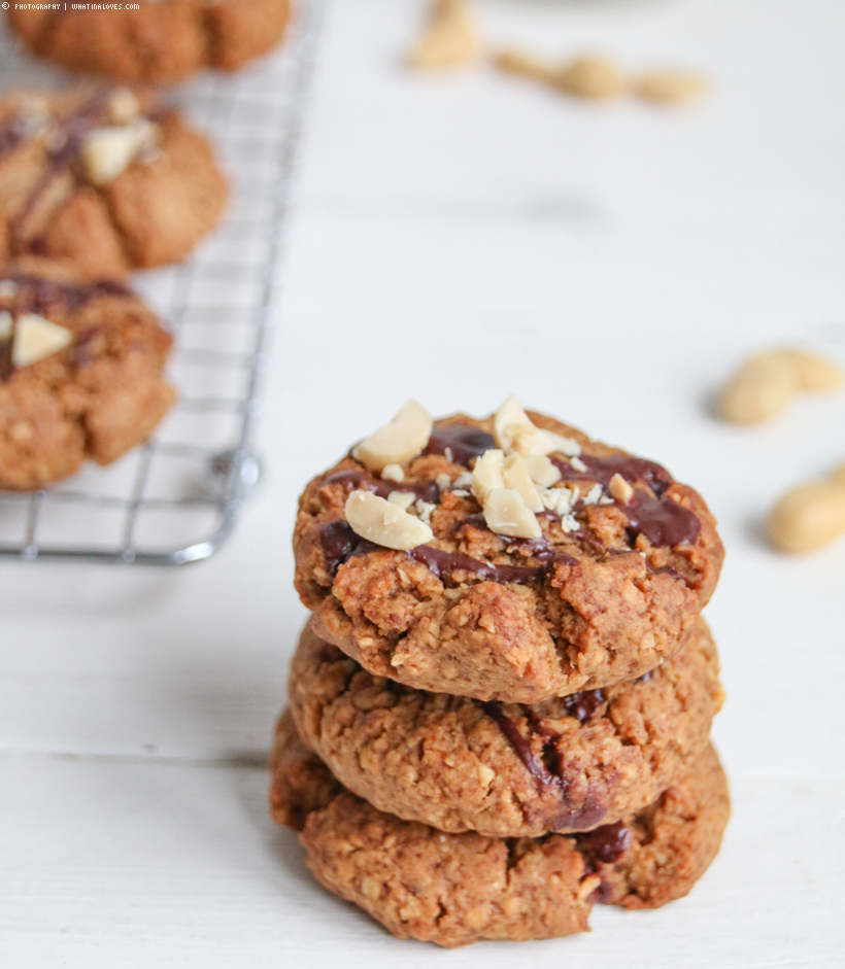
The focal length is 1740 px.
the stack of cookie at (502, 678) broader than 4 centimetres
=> yes
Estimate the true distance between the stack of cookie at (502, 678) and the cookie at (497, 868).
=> roughly 4 centimetres
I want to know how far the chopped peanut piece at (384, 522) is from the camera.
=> roughly 24 centimetres
